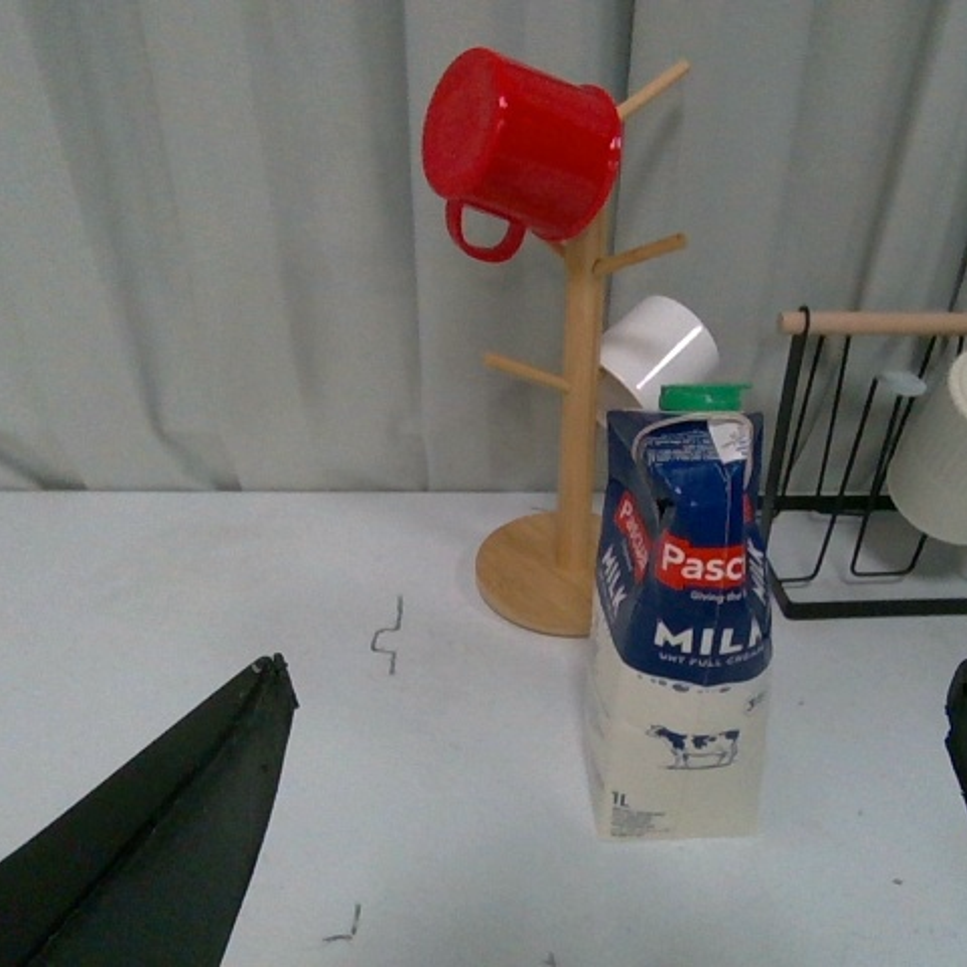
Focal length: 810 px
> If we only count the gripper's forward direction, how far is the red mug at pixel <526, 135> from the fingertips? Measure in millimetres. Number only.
295
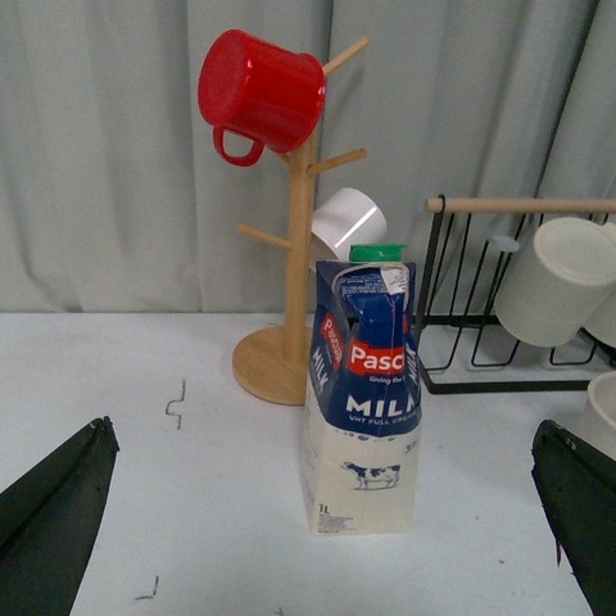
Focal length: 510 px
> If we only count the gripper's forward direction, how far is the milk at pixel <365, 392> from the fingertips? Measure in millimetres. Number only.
143
